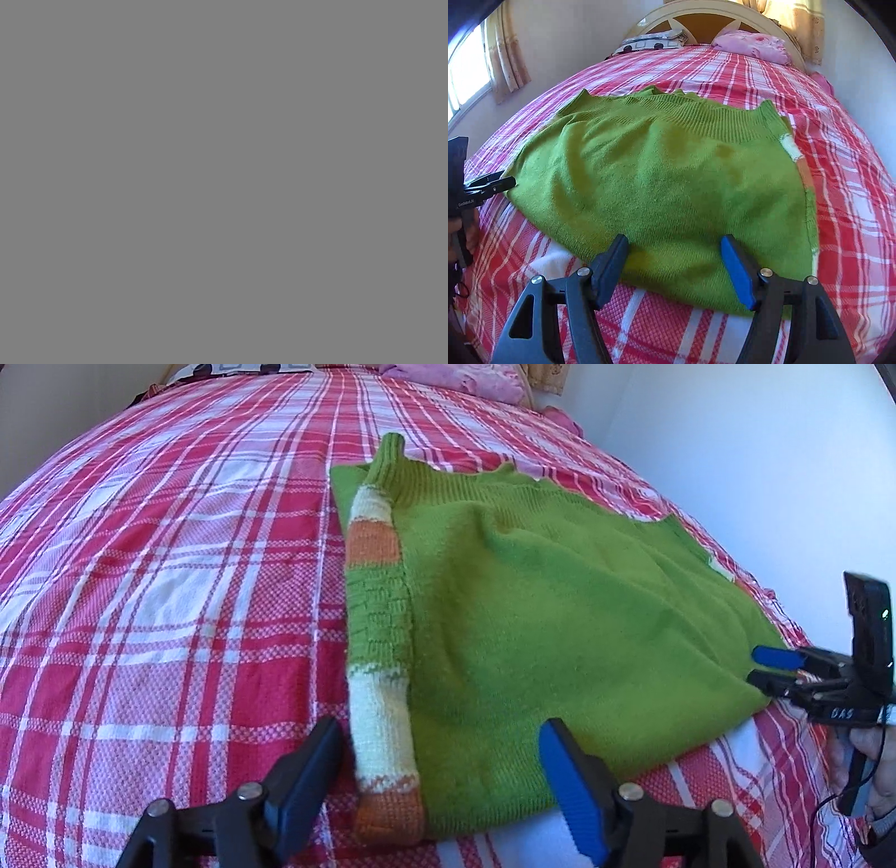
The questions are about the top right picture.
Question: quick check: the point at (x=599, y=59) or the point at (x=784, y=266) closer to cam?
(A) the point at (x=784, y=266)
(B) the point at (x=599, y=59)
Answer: A

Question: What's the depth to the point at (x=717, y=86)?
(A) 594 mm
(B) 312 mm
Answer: B

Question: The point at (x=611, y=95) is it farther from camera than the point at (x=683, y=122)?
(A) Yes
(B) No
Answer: A

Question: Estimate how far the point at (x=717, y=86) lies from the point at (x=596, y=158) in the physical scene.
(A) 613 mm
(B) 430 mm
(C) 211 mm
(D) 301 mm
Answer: D

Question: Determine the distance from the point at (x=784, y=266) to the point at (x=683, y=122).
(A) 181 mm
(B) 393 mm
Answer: A

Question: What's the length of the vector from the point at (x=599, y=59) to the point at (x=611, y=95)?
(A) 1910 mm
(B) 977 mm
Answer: A

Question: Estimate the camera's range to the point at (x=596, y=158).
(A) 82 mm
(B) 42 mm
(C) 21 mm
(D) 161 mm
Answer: D

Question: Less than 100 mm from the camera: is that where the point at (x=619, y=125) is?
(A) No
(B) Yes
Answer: A

